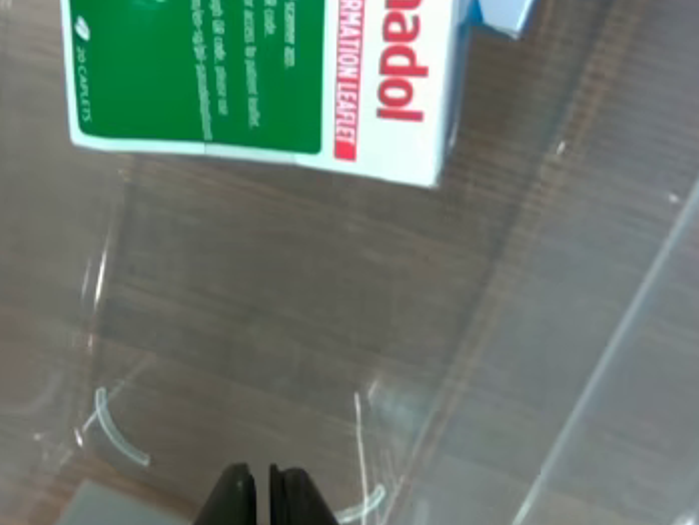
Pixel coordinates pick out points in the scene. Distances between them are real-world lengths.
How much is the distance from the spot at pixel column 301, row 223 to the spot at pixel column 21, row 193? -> 8.8 centimetres
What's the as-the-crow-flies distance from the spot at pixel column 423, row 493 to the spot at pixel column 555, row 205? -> 10.1 centimetres
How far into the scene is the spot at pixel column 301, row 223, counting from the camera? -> 18.8 centimetres
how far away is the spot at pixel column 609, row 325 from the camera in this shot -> 19.2 centimetres
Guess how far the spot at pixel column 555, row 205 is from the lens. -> 18.2 centimetres
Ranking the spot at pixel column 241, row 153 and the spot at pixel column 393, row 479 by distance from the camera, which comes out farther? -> The spot at pixel column 393, row 479
